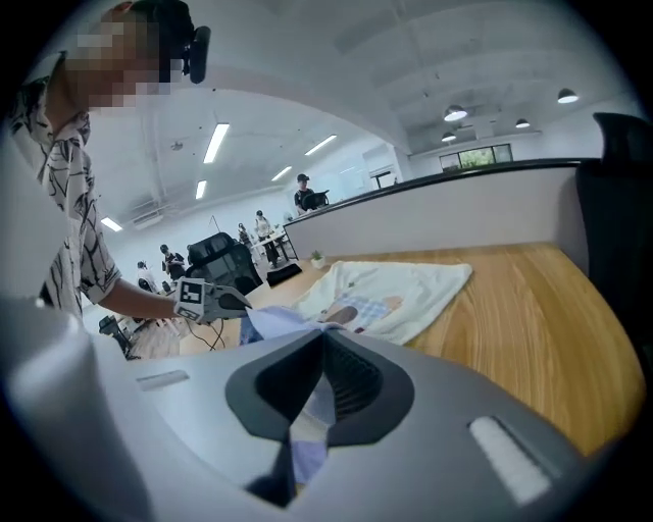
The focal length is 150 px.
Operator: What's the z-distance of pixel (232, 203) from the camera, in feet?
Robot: About 16.7 feet
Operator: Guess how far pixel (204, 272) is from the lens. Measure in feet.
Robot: About 3.2 feet
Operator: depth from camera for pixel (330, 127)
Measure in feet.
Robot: About 13.3 feet
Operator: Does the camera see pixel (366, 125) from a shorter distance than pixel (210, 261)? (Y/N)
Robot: N
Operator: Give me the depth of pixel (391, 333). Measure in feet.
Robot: About 0.9 feet
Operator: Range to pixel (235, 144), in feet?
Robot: About 10.6 feet
